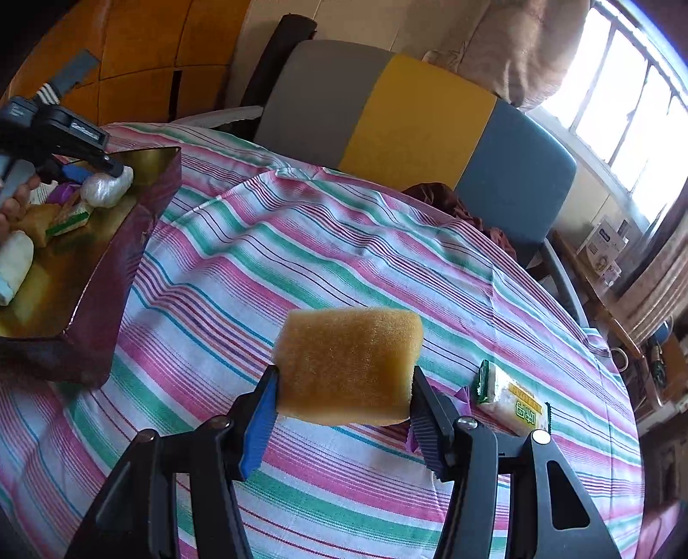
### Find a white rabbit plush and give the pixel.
No white rabbit plush in view.

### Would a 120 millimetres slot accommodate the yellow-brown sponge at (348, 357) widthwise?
Yep.

